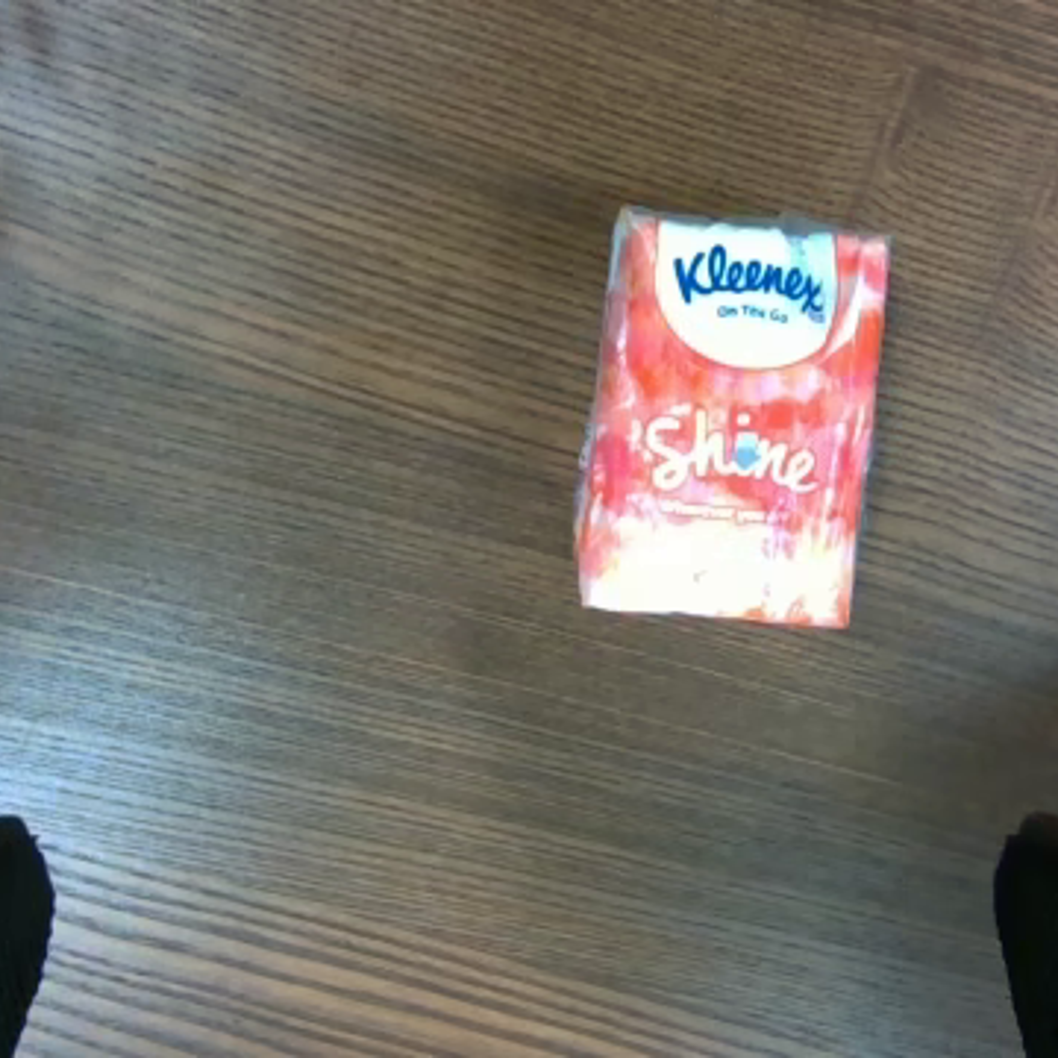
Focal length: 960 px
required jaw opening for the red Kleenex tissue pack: 0.05 m
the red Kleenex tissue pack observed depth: 0.17 m
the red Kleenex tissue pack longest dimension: 0.07 m
